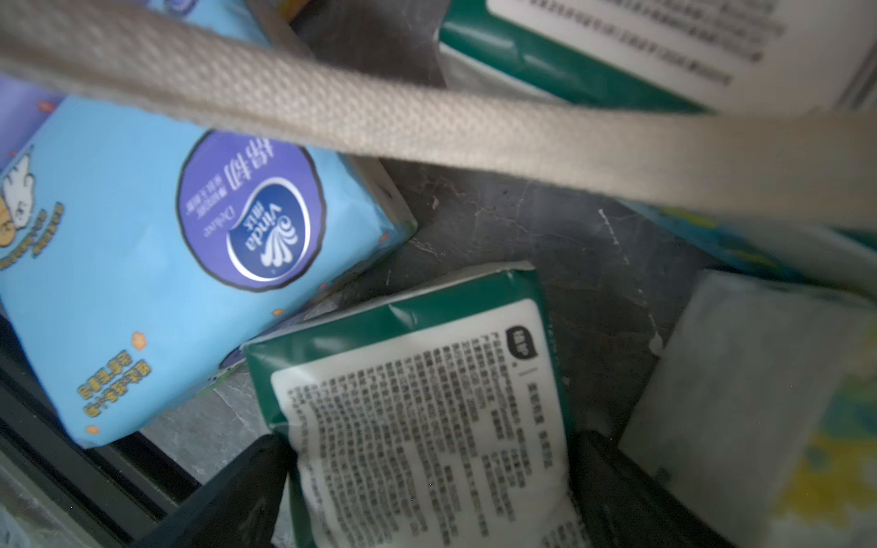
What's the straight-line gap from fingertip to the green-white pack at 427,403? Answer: approx. 1.8 centimetres
